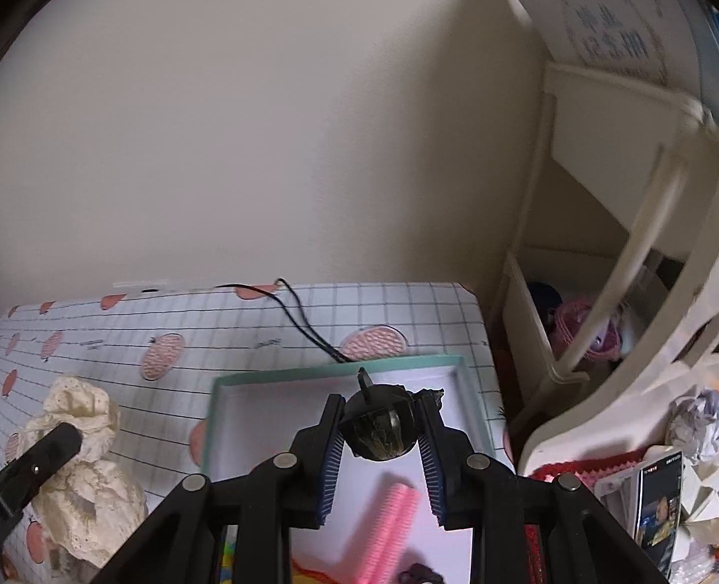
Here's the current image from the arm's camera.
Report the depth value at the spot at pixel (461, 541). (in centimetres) 16.3 centimetres
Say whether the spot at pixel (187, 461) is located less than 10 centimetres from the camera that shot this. No
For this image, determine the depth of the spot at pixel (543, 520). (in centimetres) 5.3 centimetres
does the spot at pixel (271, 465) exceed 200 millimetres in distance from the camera No
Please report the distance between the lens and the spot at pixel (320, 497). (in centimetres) 6.4 centimetres
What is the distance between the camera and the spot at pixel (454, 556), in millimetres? 155 millimetres
